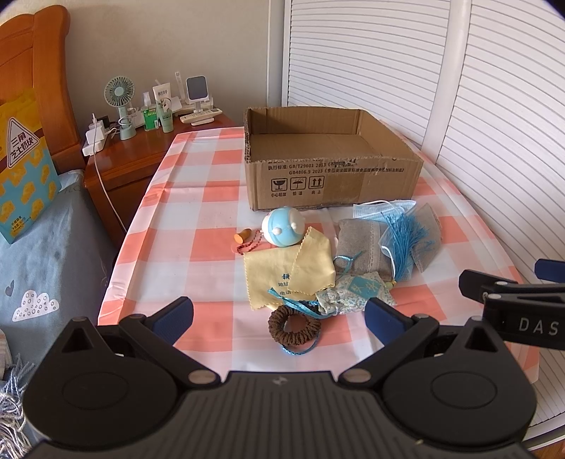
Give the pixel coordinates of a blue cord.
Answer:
[300,305]

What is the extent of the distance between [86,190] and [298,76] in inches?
34.55

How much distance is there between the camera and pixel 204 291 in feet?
0.89

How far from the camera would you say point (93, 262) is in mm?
518

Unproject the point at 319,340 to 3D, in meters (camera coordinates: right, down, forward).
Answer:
(0.036, 0.096, 0.230)

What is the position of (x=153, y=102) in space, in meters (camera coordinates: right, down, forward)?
(-0.402, -0.426, 0.687)

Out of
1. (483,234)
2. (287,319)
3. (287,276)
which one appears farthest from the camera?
(483,234)

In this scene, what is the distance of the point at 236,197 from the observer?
385mm

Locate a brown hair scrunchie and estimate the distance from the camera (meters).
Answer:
(295, 326), 0.242 meters

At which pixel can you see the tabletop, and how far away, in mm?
[208, 243], 321 mm

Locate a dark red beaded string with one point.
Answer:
(249, 245)

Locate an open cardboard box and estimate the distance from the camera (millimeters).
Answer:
(328, 169), 322 millimeters

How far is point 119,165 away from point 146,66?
1.569 ft

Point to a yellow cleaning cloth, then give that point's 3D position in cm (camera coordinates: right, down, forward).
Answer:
(290, 270), at (1.1, 3.7, 29.1)

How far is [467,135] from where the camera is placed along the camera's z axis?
16.52 inches

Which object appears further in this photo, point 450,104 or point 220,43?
point 220,43

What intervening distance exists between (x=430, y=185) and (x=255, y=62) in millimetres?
912

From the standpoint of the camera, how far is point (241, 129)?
57.0 centimetres

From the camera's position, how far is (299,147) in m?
0.48

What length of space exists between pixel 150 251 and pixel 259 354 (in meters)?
0.19

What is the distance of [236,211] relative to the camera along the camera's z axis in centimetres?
36.5

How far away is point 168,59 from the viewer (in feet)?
2.50

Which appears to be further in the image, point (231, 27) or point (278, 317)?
point (231, 27)
